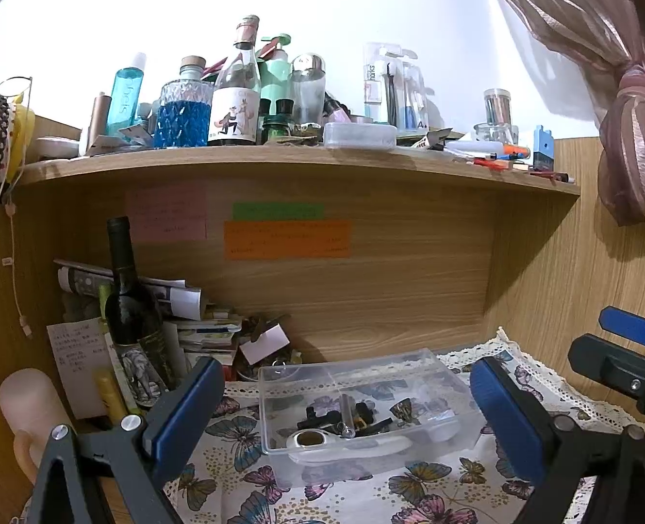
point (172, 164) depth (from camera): 229 mm
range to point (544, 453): 48 mm
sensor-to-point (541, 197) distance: 414 mm
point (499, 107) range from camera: 432 mm
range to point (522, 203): 462 mm
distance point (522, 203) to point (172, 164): 557 mm
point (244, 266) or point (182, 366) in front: point (182, 366)
